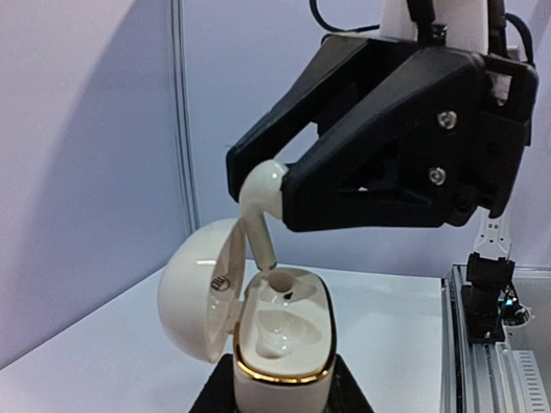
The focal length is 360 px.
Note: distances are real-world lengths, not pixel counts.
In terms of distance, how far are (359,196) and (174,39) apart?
3.201 feet

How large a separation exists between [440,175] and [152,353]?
1.979 feet

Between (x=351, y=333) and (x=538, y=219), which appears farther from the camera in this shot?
(x=538, y=219)

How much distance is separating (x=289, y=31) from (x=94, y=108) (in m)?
0.493

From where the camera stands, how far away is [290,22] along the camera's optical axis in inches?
31.17

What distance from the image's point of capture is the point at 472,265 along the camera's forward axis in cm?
55.8

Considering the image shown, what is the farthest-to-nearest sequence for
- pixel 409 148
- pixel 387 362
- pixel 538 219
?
pixel 538 219 → pixel 387 362 → pixel 409 148

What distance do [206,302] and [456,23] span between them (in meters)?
0.134

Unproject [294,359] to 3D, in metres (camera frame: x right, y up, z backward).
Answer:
(0.004, -0.033, -0.073)

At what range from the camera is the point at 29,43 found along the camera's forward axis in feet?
1.668

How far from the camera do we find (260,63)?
33.46 inches

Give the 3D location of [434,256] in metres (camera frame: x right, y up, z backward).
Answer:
(0.389, -0.127, -0.812)

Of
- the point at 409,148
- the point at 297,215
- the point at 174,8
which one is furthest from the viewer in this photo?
the point at 174,8

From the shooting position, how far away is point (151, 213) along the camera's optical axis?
0.899m

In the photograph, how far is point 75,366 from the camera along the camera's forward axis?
0.522m

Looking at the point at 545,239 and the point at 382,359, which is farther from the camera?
the point at 545,239

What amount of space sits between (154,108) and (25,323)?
61.0cm

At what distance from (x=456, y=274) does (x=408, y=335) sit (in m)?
0.269

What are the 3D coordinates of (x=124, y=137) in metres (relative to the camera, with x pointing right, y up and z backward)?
(-0.360, 0.161, -0.787)

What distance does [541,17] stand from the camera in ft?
1.831

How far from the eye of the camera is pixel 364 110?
0.308 ft

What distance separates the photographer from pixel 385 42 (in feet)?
0.400

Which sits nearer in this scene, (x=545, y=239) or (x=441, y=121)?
(x=441, y=121)
